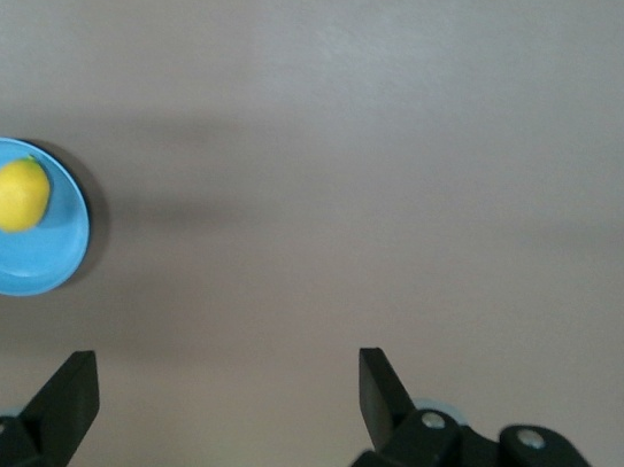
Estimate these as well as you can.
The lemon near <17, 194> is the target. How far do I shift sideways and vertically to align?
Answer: Left: 0.250 metres, up: 0.021 metres
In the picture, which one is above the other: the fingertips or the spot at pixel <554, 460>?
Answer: The fingertips
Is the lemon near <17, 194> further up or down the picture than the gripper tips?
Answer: Up
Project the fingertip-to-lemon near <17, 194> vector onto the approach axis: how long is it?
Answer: 0.328 metres
